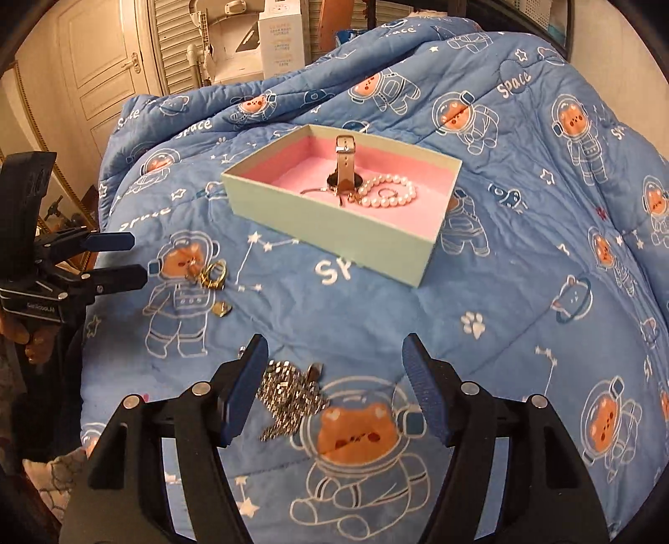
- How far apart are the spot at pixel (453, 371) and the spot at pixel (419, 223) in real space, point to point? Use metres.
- Approximately 0.180 m.
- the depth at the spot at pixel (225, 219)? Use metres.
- Approximately 0.242 m.
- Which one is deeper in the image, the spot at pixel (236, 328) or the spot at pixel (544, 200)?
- The spot at pixel (544, 200).
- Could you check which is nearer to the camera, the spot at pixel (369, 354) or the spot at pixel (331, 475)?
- The spot at pixel (331, 475).
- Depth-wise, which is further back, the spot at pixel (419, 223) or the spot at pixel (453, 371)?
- The spot at pixel (419, 223).
